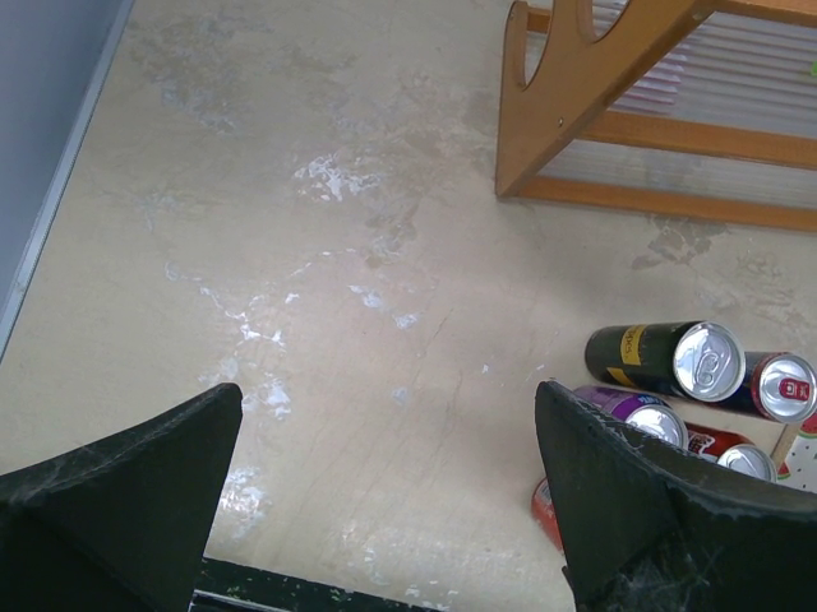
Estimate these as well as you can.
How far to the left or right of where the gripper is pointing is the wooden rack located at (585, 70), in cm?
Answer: 11.2 cm to the right.
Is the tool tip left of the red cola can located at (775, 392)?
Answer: Yes.
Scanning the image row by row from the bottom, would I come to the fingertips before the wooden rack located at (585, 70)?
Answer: Yes.
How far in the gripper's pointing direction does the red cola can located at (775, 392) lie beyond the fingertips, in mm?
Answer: 116 mm.
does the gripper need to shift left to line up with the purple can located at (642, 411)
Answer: No.
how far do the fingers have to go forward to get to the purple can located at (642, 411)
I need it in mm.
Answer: 111 mm.
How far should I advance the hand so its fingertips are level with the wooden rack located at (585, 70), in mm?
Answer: 222 mm.
